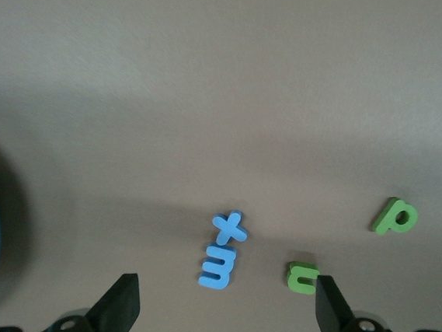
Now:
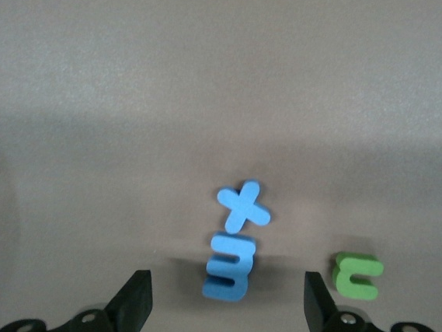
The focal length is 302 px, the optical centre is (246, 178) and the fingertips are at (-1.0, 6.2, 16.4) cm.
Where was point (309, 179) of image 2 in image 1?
[275, 212]
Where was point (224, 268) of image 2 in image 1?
[214, 267]
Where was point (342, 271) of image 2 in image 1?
[292, 274]
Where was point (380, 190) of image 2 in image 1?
[322, 223]
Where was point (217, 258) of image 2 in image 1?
[209, 260]
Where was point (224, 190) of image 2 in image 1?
[217, 217]
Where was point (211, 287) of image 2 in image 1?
[205, 279]
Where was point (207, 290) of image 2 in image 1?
[202, 281]
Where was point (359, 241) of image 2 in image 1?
[305, 255]
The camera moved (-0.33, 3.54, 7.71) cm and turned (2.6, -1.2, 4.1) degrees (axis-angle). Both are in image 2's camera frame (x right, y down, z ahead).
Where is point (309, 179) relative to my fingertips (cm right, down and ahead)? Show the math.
Same point in image 1: (275, 212)
Lens distortion: small
Without the rotation = (275, 212) rotated by (-2.6, 1.2, -4.1) degrees = (284, 224)
Parallax in y = 224 − 179 = 45 px
Pixels from centre = 224 − 178 = 46 px
Depth = (focal length × move down − pixels from centre × move ahead) / parallax = (302 × 3.54 − 46 × 7.71) / 45 = (1069.08 − 354.66) / 45 = 714.42 / 45 = 15.9 cm
Right of the camera = (x − centre x) × depth / focal length = (309 − 246) × 15.9 / 302 = 3.3 cm
Down from the camera = (y − centre y) × depth / focal length = (179 − 178) × 15.9 / 302 = 0.1 cm
From the fingertips = (right, down, depth) − fingertips = (3.3, 0.1, 15.9) − (-1.0, 6.2, 16.4) = (4.3, -6.1, -0.5) cm
Between the fingers? no
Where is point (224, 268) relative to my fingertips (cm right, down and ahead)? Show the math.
Same point in image 1: (214, 267)
Lens distortion: small
Without the rotation = (214, 267) rotated by (-2.6, 1.2, -4.1) degrees = (227, 284)
Parallax in y = 284 − 268 = 16 px
Pixels from centre = 284 − 178 = 106 px
Depth = (focal length × move down − pixels from centre × move ahead) / parallax = (302 × 3.54 − 106 × 7.71) / 16 = (1069.08 − 817.26) / 16 = 251.82 / 16 = 15.7 cm
Right of the camera = (x − centre x) × depth / focal length = (224 − 246) × 15.7 / 302 = -1.1 cm
Down from the camera = (y − centre y) × depth / focal length = (268 − 178) × 15.7 / 302 = 4.7 cm
From the fingertips = (right, down, depth) − fingertips = (-1.1, 4.7, 15.7) − (-1.0, 6.2, 16.4) = (-0.1, -1.5, -0.7) cm
Between the fingers? maybe
